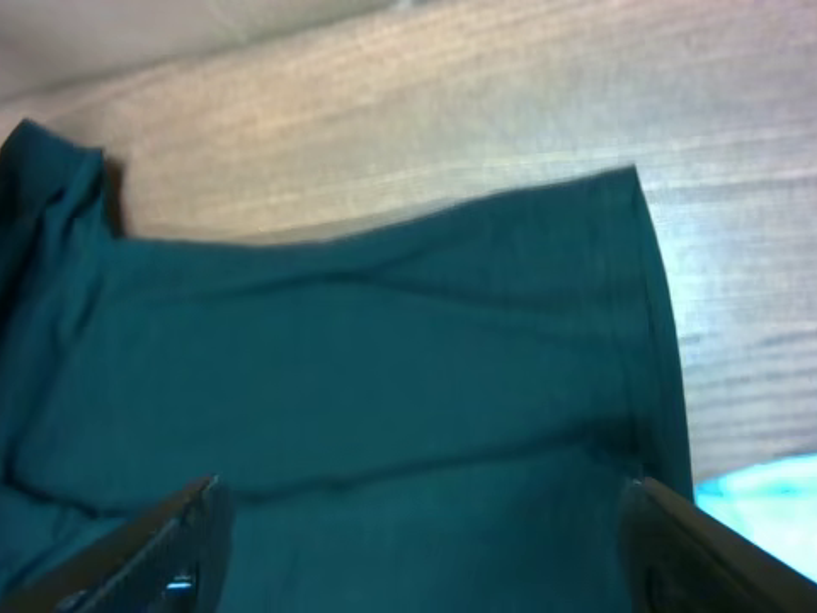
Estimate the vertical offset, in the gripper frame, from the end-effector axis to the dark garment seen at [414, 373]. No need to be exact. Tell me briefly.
Go 5 inches down.

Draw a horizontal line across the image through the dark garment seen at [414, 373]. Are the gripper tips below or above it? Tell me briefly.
The gripper tips appear below the dark garment seen at [414, 373] in the image.

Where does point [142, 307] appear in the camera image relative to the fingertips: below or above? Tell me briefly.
Point [142, 307] appears above the fingertips in the camera image.

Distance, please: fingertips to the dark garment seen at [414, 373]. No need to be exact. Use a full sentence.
From the end effector fingertips to the dark garment seen at [414, 373] it is 10 inches.

